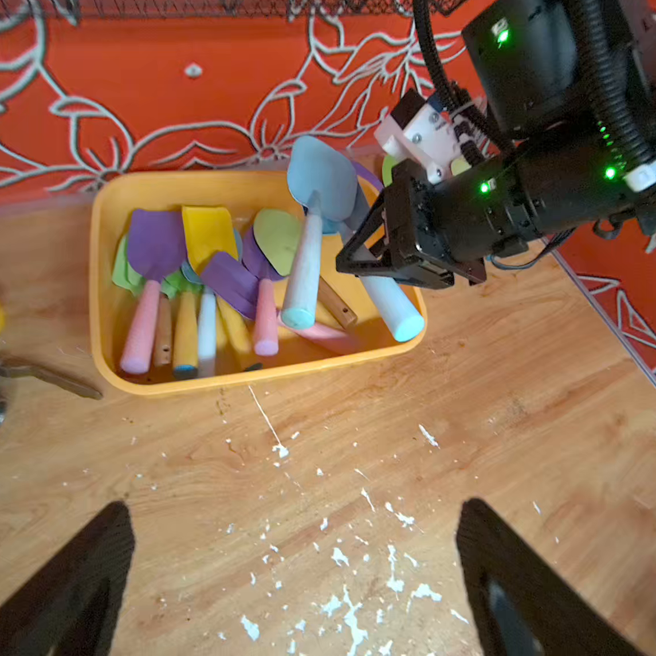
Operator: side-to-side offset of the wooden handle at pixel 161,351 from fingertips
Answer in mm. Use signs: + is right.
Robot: -132
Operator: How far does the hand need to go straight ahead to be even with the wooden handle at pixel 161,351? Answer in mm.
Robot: 265
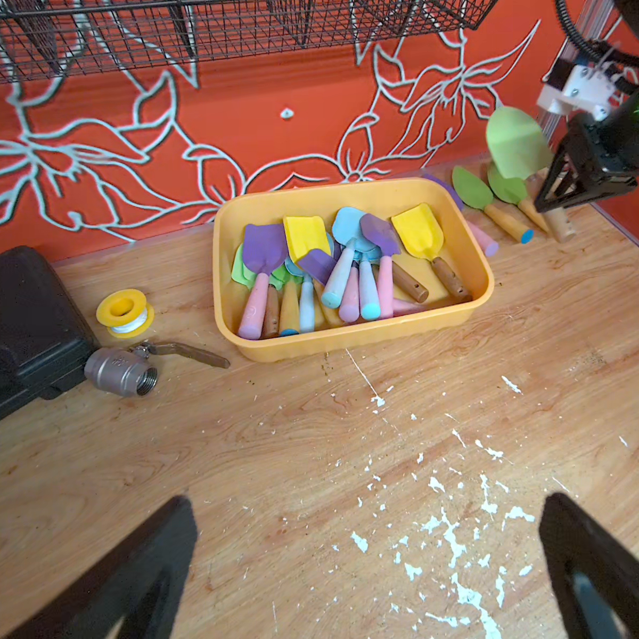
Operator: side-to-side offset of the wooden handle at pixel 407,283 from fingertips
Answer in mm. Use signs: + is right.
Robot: +61
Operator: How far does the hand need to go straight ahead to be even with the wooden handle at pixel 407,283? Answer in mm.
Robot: 411
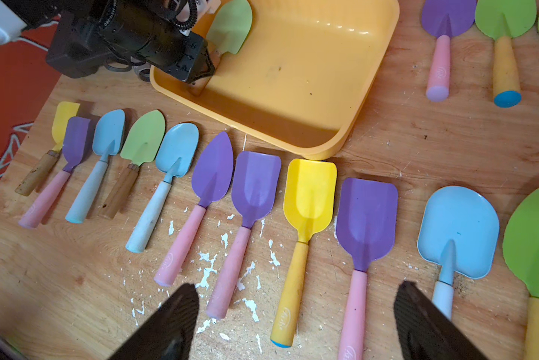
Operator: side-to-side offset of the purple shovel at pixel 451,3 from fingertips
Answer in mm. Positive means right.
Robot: +229
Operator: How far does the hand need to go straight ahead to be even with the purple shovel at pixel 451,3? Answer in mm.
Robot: 372
